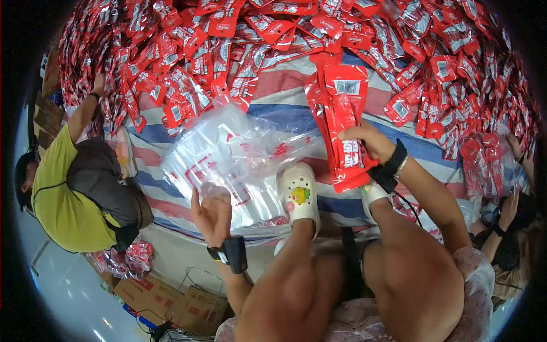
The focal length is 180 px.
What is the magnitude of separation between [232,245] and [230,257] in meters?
0.023

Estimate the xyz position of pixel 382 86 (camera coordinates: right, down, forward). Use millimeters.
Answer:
(264, -238, 363)

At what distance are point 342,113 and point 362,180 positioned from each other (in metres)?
0.148

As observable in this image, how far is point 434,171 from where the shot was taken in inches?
17.86

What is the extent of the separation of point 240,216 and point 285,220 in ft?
0.514

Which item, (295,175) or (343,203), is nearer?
(295,175)

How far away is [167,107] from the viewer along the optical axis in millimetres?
448

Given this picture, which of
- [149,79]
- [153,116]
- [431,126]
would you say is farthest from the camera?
[153,116]

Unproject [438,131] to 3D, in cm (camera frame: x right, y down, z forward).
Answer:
(49.1, -14.3, 37.0)

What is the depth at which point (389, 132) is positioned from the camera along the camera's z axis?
419 mm

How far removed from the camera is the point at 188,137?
19.01 inches

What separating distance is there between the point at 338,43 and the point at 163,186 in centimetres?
76.7

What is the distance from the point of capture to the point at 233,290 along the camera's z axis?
30.1cm

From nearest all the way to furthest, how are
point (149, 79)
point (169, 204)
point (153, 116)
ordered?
point (149, 79)
point (153, 116)
point (169, 204)

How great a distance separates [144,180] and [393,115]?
38.25 inches

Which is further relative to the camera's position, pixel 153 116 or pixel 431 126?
pixel 153 116

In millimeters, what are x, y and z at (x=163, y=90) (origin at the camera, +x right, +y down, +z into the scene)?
(-381, -278, 414)

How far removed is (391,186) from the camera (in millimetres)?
310

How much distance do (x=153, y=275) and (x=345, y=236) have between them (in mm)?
1660

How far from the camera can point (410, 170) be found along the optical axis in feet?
0.817

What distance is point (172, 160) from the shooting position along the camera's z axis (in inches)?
21.02

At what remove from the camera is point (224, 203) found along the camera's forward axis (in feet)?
1.110

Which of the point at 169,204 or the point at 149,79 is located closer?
the point at 149,79
